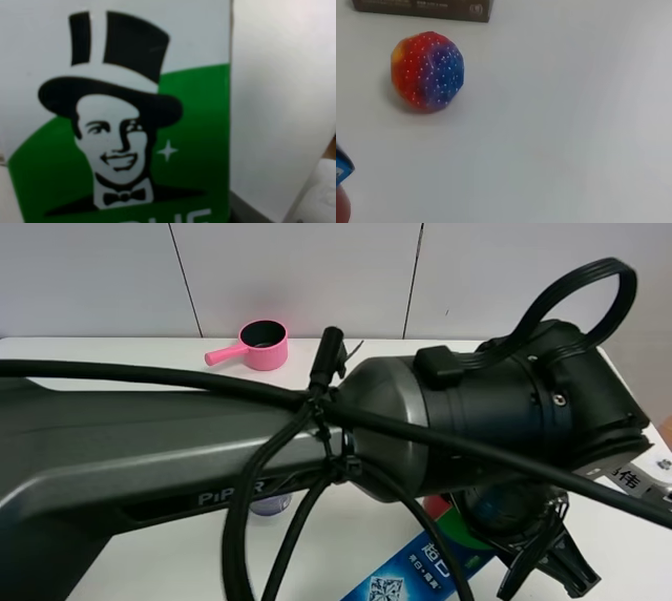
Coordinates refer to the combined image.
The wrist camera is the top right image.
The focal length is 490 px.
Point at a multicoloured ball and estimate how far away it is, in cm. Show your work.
Pixel: (427, 72)
Edges: (427, 32), (427, 112)
Span in the image = 112 - 32 = 80 px
True span ≈ 5.9 cm
Depth = focal length · true span / span in the image = 490 · 5.9 / 80 = 36.1 cm
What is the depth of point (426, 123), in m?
0.374
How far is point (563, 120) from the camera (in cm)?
37.7
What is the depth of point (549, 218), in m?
0.326
